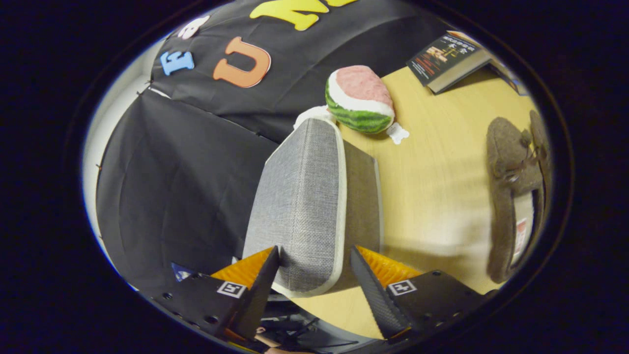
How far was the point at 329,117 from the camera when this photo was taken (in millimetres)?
436

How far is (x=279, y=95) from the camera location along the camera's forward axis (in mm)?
665

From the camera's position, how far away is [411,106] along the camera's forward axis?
0.954 feet

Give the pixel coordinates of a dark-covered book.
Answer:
(447,61)

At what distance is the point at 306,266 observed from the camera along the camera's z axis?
0.403 feet

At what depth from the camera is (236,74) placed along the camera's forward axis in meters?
0.526

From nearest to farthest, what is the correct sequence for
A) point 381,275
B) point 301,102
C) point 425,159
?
1. point 381,275
2. point 425,159
3. point 301,102

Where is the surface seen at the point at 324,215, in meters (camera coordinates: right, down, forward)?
(0.005, 0.040, 0.154)

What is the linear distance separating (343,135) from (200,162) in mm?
837

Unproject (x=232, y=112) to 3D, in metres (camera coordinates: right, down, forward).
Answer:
(-0.529, -0.466, 0.776)

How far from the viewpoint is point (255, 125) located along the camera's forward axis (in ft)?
2.881

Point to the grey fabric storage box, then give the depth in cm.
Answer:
(362, 197), 23.2 cm

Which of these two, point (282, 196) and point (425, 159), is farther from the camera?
point (425, 159)

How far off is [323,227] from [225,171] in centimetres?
90.0

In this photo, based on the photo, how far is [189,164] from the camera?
712 millimetres

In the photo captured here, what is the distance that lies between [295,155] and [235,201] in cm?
84.9

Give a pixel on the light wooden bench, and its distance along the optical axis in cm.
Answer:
(432, 182), 20.8 cm

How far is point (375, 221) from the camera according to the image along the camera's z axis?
0.769 ft

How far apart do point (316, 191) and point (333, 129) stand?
12.0cm

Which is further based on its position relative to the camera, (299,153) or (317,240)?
(299,153)
